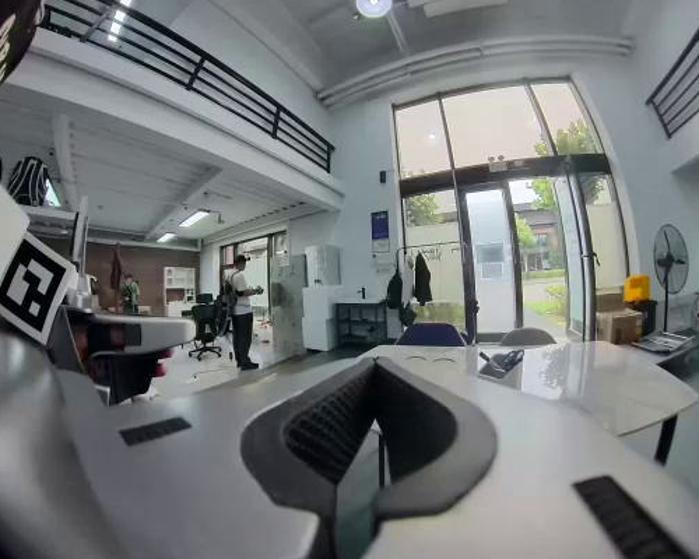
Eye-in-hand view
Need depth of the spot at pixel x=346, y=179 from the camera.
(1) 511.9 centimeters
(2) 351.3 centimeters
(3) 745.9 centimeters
(2) 351.3 centimeters
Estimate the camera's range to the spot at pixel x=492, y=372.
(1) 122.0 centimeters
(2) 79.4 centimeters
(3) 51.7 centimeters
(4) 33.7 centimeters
(3) 51.7 centimeters
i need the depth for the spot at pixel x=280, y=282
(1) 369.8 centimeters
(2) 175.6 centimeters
(1) 369.8 centimeters
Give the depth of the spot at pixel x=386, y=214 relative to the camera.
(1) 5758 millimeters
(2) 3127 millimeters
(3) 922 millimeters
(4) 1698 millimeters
(2) 3127 millimeters
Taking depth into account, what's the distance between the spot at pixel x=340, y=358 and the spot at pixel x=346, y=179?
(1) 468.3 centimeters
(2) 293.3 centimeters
(2) 293.3 centimeters
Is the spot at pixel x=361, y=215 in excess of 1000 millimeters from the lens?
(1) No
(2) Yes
(2) Yes
